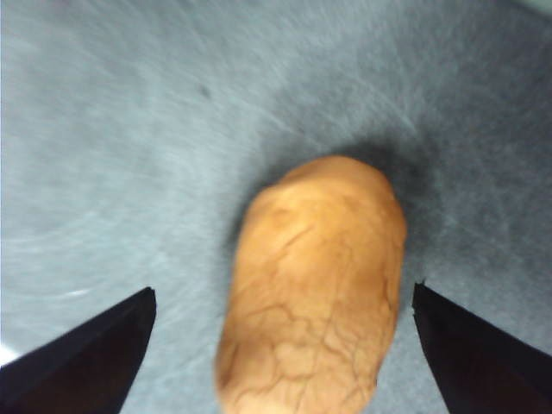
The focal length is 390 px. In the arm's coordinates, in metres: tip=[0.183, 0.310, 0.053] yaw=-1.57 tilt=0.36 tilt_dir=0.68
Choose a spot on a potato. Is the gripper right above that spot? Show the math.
Potato: pixel (315, 289)
Going straight down, the gripper lands at: (286, 299)
Offset right in the picture ~ 0.012 m
Offset up in the picture ~ 0.010 m
Picture right, in the arm's axes = (cos(yaw), sin(yaw)) = (cos(-1.57), sin(-1.57)) = (0.001, -1.000)
Picture up, in the arm's axes = (-sin(yaw), cos(yaw)) = (1.000, 0.001)
Move = offset right * picture right + offset up * picture up = 0.012 * (0.001, -1.000) + 0.010 * (1.000, 0.001) = (0.010, -0.012) m
Target = tip + move = (0.183, 0.310) + (0.010, -0.012) = (0.193, 0.298) m
Length of the move = sqrt(0.010**2 + (-0.012)**2) = 0.016 m
Lined up (within 0.02 m)? 0.016 < 0.02, so yes
